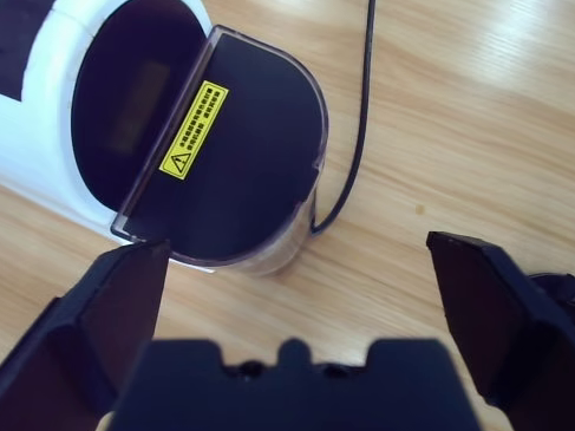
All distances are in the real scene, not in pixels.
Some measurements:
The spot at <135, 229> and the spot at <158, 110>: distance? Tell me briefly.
0.054 meters or so.
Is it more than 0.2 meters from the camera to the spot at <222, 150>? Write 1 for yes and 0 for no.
0
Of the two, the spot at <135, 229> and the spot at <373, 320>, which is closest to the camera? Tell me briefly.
Going with the spot at <135, 229>.
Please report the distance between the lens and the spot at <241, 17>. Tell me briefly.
Its depth is about 0.372 meters.
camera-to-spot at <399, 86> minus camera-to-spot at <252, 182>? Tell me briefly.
Around 0.190 meters deeper.
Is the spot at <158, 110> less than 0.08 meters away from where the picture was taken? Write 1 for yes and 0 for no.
0
